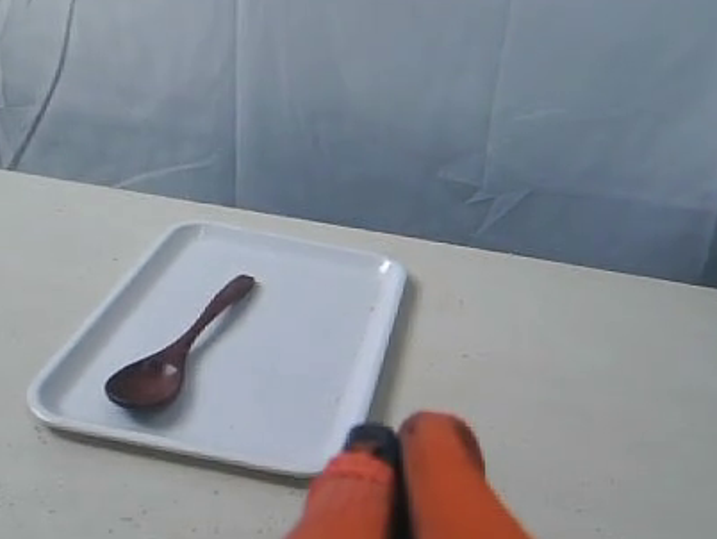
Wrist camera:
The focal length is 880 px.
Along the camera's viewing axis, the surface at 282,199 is 89.2 cm out.
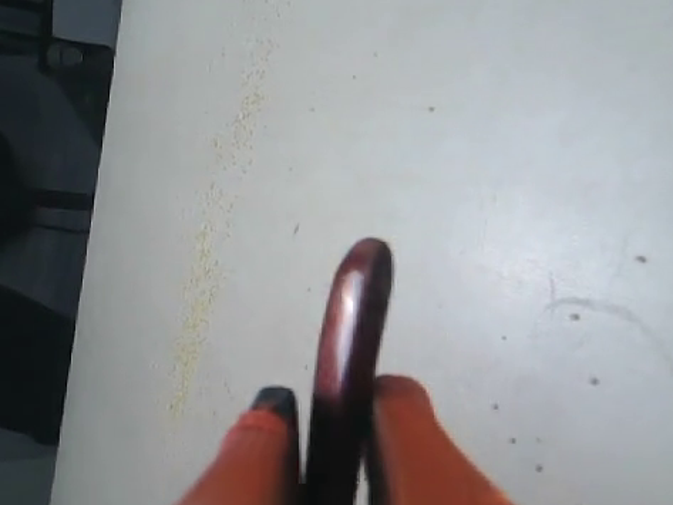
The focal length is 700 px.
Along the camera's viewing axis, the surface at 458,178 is 20.5 cm out.
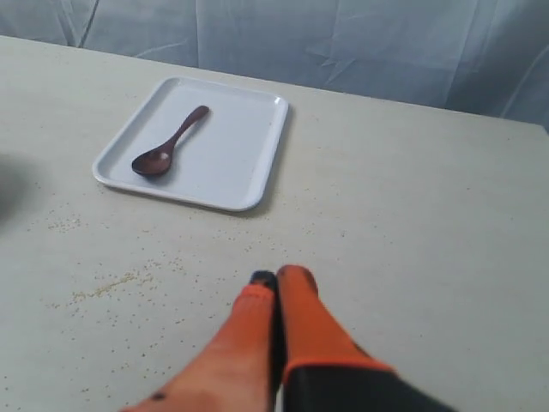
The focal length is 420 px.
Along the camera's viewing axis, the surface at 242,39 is 77.4 cm out.
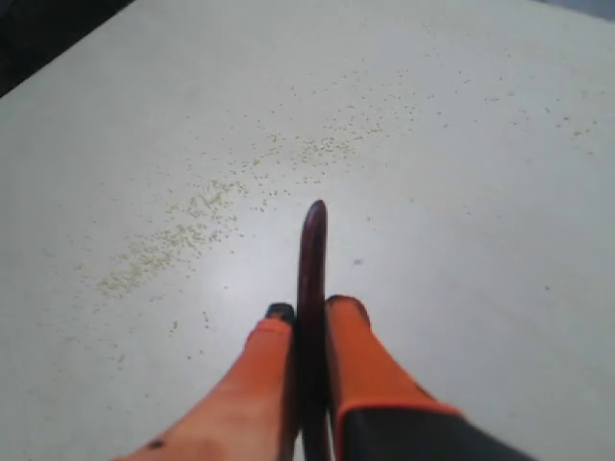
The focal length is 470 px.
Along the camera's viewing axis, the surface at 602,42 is 30.3 cm out.
